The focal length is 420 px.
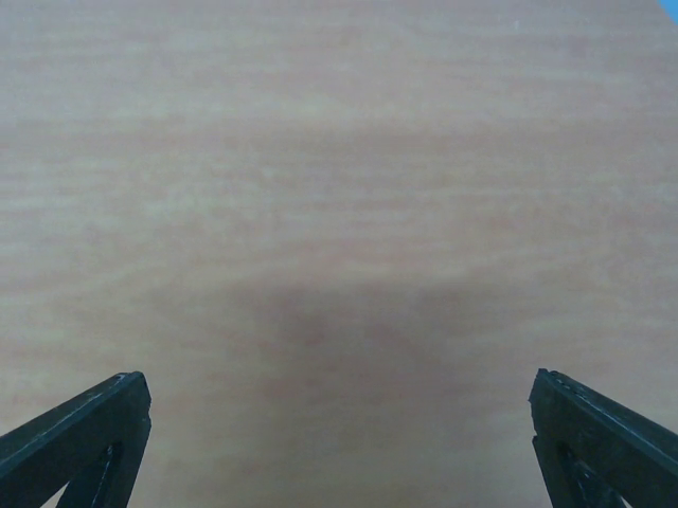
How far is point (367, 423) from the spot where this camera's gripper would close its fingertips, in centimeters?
5.7

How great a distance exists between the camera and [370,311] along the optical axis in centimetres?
16.6

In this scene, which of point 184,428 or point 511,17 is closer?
point 184,428

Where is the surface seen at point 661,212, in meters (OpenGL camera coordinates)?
(0.157, 0.019, -0.199)

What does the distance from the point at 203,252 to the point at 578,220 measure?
171mm

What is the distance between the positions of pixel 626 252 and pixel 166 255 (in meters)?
0.203

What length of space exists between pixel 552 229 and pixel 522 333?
57mm

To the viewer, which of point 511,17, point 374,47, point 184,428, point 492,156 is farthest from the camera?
point 511,17

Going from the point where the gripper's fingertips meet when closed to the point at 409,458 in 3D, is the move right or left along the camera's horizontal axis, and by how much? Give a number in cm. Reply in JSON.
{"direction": "right", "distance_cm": 2.4}

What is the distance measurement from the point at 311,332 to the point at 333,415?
31 millimetres

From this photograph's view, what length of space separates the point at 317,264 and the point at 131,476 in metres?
0.104

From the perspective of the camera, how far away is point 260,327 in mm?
160

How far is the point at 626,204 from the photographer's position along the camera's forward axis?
0.200 metres

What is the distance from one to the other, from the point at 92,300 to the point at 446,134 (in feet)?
0.598

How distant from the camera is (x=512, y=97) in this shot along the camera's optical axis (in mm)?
236

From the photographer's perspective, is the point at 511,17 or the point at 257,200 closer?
the point at 257,200

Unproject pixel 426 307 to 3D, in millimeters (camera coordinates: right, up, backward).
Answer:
(36, -23, -168)

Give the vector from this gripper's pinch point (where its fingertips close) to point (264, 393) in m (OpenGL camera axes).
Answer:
(-0.026, -0.017, -0.053)

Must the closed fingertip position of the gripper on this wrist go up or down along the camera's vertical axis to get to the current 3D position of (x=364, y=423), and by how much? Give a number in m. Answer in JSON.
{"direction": "down", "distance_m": 0.027}

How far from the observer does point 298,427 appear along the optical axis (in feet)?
0.470

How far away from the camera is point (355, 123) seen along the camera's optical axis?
21.9 cm

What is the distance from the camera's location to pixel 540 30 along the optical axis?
0.272 m

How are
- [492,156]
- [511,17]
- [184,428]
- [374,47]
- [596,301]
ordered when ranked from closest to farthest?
[184,428]
[596,301]
[492,156]
[374,47]
[511,17]

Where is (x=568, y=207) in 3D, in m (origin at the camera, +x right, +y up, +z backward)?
(0.111, 0.021, -0.198)

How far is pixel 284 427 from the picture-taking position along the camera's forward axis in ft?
0.470

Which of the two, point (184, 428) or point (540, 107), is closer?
point (184, 428)

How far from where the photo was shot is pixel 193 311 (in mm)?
162
